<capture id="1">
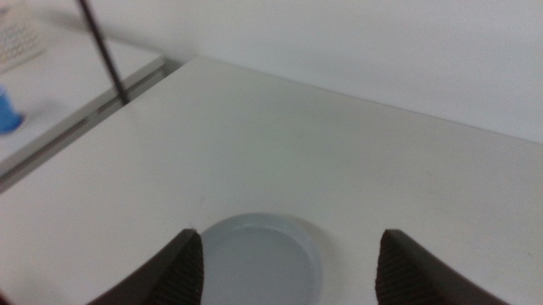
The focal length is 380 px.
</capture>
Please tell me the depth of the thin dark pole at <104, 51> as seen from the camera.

76.1 cm

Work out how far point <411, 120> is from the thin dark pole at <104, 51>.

59.5 cm

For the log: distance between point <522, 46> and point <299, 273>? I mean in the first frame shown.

43.2 cm

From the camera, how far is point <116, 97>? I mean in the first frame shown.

89.8 cm

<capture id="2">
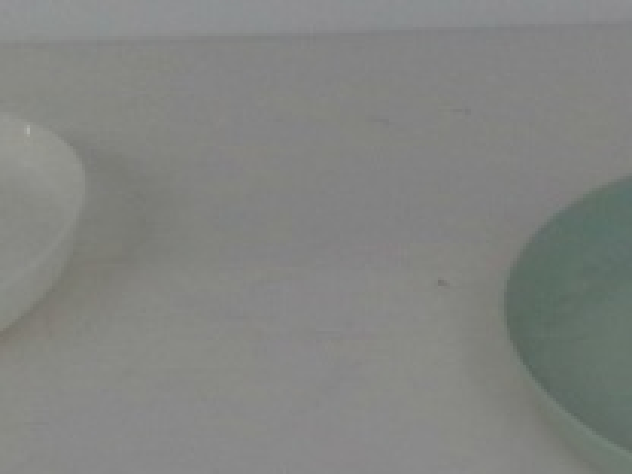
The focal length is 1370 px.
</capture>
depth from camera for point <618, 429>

36.9 cm

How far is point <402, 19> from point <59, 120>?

15.9 cm

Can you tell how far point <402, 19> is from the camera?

62.2 cm

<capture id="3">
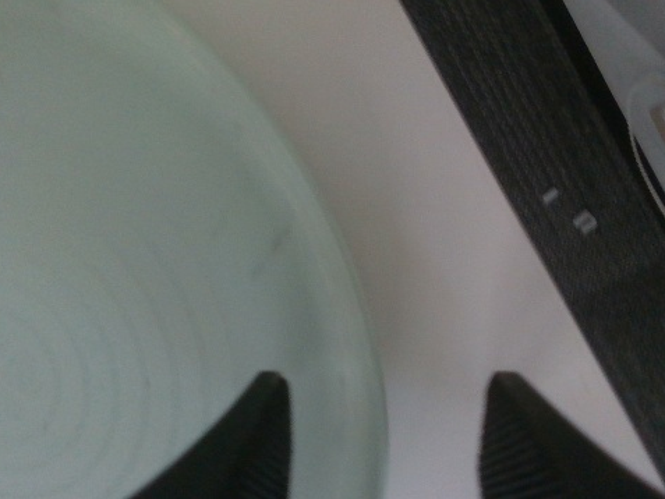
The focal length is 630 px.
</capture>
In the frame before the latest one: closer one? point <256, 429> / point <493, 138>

point <256, 429>

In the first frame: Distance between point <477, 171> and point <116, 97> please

75.7 cm

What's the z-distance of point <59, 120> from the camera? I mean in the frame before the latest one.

57.0 cm

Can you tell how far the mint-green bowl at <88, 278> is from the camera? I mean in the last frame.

15.7 cm

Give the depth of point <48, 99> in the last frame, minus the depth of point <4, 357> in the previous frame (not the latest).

-27.9 cm

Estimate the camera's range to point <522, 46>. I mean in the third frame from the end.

52.8 cm

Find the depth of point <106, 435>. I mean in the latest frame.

16.5 cm

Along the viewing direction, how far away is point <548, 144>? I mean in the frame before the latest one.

51.8 cm

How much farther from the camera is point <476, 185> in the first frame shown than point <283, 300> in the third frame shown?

40.0 cm

